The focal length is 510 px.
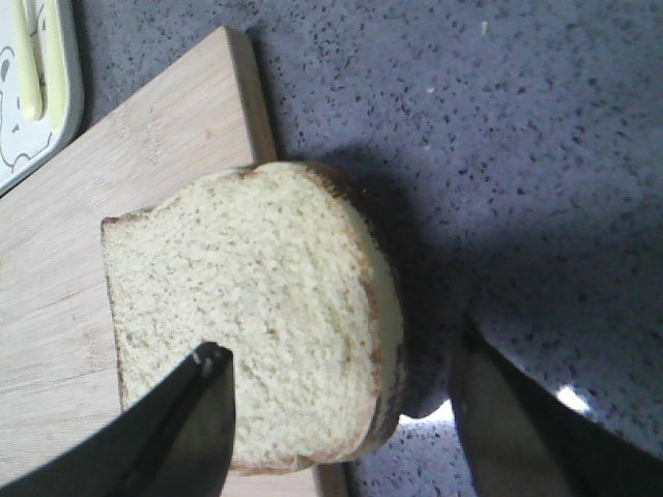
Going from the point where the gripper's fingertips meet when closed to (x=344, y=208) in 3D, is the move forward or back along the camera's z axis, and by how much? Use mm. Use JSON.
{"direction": "forward", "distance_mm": 46}

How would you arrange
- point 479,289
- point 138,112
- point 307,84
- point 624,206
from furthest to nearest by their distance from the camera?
point 138,112
point 307,84
point 479,289
point 624,206

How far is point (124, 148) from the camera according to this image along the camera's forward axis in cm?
26.5

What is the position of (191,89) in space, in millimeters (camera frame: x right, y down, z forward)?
(-63, -67, 234)

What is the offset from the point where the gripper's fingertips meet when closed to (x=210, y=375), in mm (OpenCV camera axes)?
(-25, -5, -19)

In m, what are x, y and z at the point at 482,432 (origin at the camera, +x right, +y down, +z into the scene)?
(0.028, 0.036, 0.094)

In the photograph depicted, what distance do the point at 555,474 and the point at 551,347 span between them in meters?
0.10

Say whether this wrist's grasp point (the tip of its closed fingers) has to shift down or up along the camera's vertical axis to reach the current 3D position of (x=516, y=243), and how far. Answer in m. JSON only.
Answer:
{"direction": "up", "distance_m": 0.030}

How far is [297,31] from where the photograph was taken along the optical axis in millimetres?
220

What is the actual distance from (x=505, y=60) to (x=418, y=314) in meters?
0.09

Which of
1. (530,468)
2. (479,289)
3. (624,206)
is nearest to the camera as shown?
(530,468)

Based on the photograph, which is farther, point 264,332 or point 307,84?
point 307,84

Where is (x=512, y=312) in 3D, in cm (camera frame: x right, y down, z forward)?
(5.8, 2.4, 16.3)

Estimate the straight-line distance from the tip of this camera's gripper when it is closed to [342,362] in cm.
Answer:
4.5

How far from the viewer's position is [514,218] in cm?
16.4

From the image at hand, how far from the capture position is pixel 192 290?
204mm

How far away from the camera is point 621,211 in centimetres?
14.6

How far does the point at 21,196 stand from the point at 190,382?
0.988 feet

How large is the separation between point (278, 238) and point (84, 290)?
6.46 inches

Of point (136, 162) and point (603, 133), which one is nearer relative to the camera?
point (603, 133)

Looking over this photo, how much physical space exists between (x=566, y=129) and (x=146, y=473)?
14.5 cm

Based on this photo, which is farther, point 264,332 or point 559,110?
point 264,332

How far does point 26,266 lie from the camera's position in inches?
12.88

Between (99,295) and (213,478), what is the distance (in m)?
0.20

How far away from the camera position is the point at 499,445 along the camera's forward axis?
86 mm

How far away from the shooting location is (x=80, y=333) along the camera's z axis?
11.32 inches

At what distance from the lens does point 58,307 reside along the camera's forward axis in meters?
0.30
